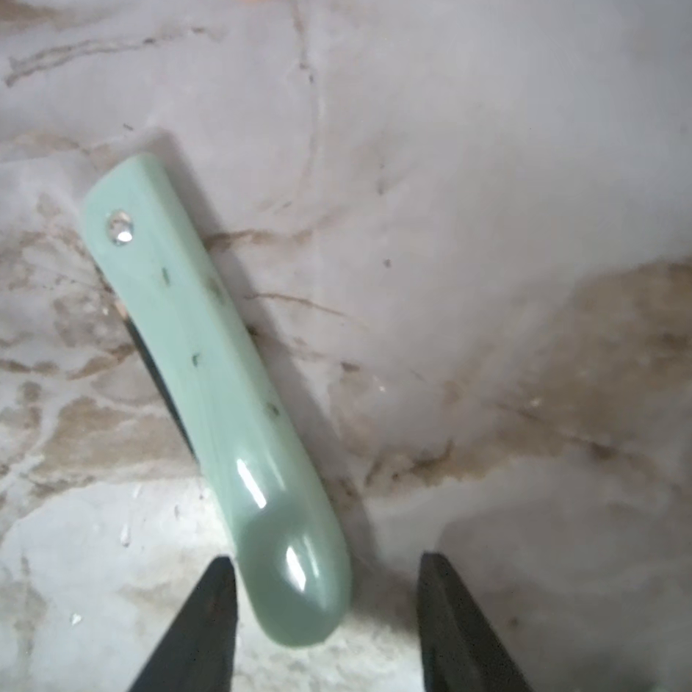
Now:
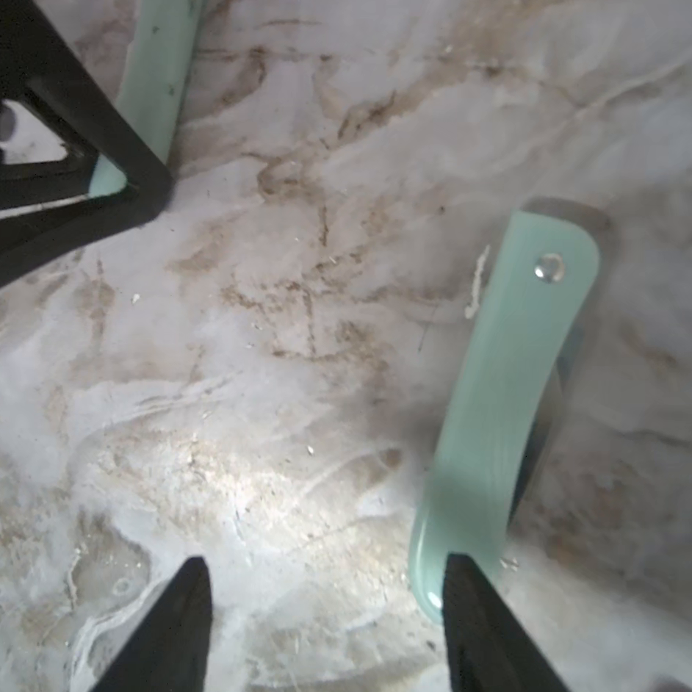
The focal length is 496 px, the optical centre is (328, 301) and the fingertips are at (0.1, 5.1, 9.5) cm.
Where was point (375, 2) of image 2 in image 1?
[428, 306]
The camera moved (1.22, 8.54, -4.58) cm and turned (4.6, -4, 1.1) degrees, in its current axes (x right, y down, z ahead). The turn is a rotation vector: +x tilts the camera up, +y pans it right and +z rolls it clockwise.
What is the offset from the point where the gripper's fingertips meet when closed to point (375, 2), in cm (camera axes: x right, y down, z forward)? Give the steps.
Same point in image 1: (428, 306)
Lens distortion: small
With the camera's turn undone = (428, 306) rotated by (-4.6, 4, -1.1) degrees = (466, 344)
Shift in y = 344 - 2 = 342 px
Pixels from centre = 344 - 301 = 43 px
Depth = (focal length * move down - pixels from centre * move ahead) / shift = (496 * 8.54 - 43 * (-4.58)) / 342 = (4235.84 - (-196.94)) / 342 = 4432.78 / 342 = 13.0 cm
Right of the camera ~ 1.2 cm
Down from the camera ~ -7.3 cm
Offset = (right, down, depth) - fingertips = (1.2, -7.3, 13.0) - (0.1, 5.1, 9.5) = (1.1, -12.4, 3.5) cm
If I closed now, would that point be between the fingertips? no
